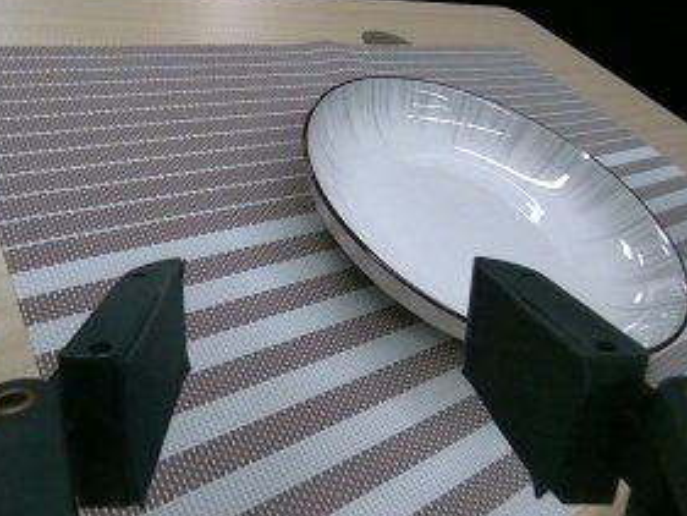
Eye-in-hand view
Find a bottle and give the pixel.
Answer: This image doesn't seem to have a bottle in it.
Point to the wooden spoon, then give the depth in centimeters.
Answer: No wooden spoon in view, so I can't say.
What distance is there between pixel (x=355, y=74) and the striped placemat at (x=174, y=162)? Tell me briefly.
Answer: Straight line: 16.7 cm.
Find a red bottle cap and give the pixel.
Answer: This image doesn't seem to have a red bottle cap in it.
